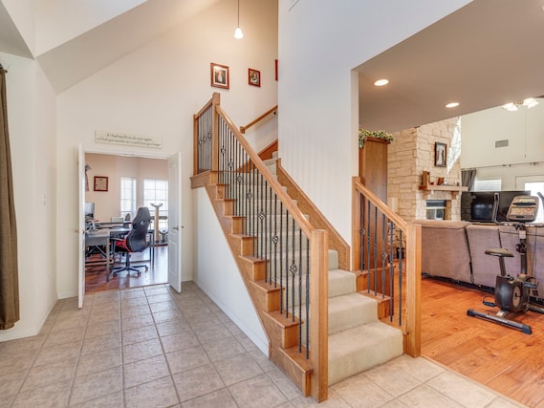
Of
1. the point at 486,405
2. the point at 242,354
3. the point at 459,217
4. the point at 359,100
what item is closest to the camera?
the point at 486,405

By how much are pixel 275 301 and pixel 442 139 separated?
7256mm

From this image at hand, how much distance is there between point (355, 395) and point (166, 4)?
4.48 meters

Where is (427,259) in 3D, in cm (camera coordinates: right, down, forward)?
(260, 93, 463)

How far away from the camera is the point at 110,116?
3909 millimetres

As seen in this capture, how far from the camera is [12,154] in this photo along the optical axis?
98.1 inches

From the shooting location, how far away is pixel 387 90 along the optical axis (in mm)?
3370

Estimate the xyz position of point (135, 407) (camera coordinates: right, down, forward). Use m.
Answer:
(-0.87, 1.30, 1.70)

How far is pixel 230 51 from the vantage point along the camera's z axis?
16.1 feet

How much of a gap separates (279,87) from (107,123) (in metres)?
2.61

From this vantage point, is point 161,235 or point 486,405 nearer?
point 486,405

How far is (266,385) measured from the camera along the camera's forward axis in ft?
6.41

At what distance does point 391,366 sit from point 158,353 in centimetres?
196

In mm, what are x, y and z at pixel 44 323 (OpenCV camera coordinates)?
(-2440, 1279, 2819)

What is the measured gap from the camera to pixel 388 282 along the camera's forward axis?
3230mm

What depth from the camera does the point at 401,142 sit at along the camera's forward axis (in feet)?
23.2

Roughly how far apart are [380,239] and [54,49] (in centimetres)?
399

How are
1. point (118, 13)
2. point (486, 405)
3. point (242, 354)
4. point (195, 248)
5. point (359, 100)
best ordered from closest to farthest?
point (486, 405) → point (242, 354) → point (118, 13) → point (359, 100) → point (195, 248)

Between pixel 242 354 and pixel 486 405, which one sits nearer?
pixel 486 405

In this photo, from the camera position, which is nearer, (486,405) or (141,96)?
(486,405)

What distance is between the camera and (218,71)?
4.76m

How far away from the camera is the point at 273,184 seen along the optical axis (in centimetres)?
229

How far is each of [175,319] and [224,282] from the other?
0.66 metres
